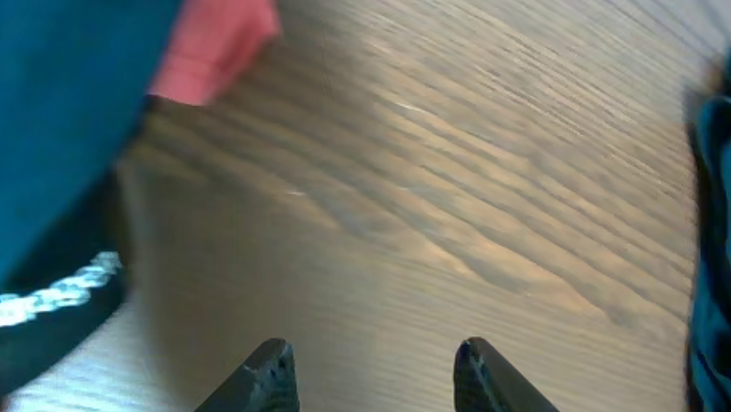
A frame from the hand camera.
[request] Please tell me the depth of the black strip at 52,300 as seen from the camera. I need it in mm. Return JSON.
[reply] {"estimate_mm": 163}
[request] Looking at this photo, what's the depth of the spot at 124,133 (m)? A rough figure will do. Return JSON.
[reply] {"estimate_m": 0.17}
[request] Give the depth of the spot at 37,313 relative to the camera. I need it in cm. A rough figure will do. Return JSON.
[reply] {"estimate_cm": 16}
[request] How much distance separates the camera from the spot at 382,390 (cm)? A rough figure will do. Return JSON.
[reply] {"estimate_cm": 23}
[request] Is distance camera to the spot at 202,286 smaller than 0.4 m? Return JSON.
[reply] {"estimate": true}
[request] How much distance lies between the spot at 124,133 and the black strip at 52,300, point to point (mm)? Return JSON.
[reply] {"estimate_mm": 57}
